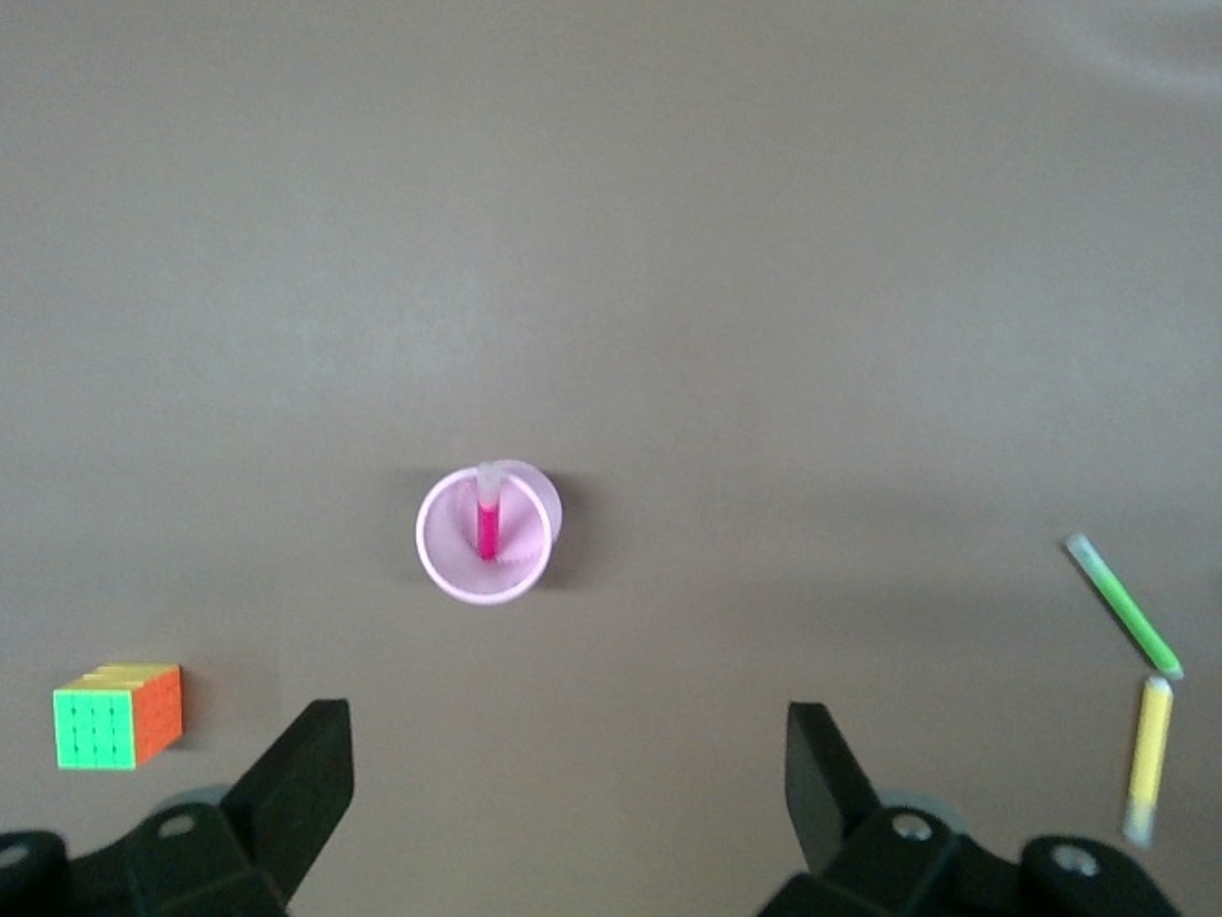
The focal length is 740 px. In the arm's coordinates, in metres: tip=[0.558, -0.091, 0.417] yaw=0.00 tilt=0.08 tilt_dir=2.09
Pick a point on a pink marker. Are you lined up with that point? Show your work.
Pink marker: pixel (485, 476)
Where the gripper would land: (627, 537)
Gap right in the image ~ -0.086 m
Gap up in the image ~ 0.053 m
Image right, in the arm's axes = (cos(yaw), sin(yaw)) = (cos(0.00), sin(0.00)) = (1.000, 0.000)
Image up, in the arm's axes = (-sin(yaw), cos(yaw)) = (0.000, 1.000)
Move = gap right * image right + gap up * image up = -0.086 * (1.000, 0.000) + 0.053 * (0.000, 1.000) = (-0.086, 0.053) m
Goal = tip + move = (0.558, -0.091) + (-0.086, 0.053) = (0.472, -0.038) m
Distance to move = sqrt((-0.086)**2 + 0.053**2) = 0.101 m
Lined up (within 0.02 m)? 0.101 >= 0.02, so no
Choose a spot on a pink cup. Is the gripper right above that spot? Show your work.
Pink cup: pixel (447, 545)
Where the gripper would land: (627, 537)
Gap right in the image ~ -0.129 m
Gap up in the image ~ 0.002 m
Image right, in the arm's axes = (cos(yaw), sin(yaw)) = (cos(0.00), sin(0.00)) = (1.000, 0.000)
Image up, in the arm's axes = (-sin(yaw), cos(yaw)) = (0.000, 1.000)
Move = gap right * image right + gap up * image up = -0.129 * (1.000, 0.000) + 0.002 * (0.000, 1.000) = (-0.129, 0.002) m
Goal = tip + move = (0.558, -0.091) + (-0.129, 0.002) = (0.429, -0.089) m
Distance to move = sqrt((-0.129)**2 + 0.002**2) = 0.129 m
Lined up (within 0.02 m)? 0.129 >= 0.02, so no
